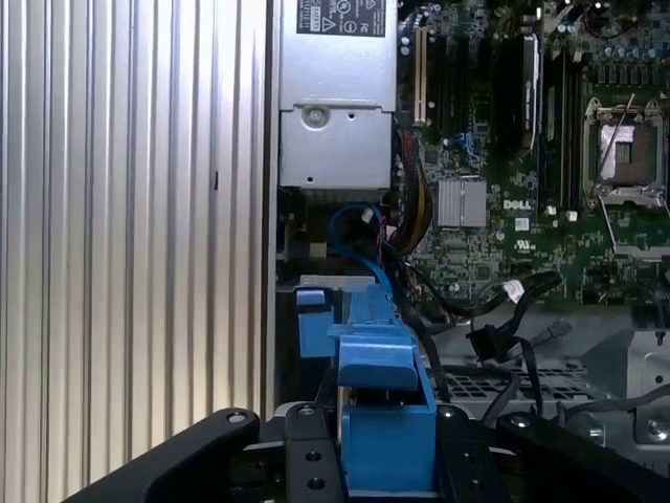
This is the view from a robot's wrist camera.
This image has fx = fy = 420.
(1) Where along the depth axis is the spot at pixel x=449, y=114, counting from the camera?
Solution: Approx. 377 millimeters
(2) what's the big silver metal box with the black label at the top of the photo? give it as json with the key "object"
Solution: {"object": "power supply"}
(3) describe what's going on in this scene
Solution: an opened dell computer is seen from above, with its green motherboard, silver power supply and a bunch of cables showing. a black gripper at the bottom is at a blue plastic part, and a ridged silvery metal surface fills the left side.
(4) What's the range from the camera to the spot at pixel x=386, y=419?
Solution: Approx. 103 millimeters
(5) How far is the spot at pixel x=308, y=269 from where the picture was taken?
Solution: Approx. 290 millimeters
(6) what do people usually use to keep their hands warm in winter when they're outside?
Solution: gloves or mittens
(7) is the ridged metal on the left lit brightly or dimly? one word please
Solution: brightly
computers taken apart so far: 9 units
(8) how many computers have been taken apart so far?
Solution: 9 units have been taken apart so far.
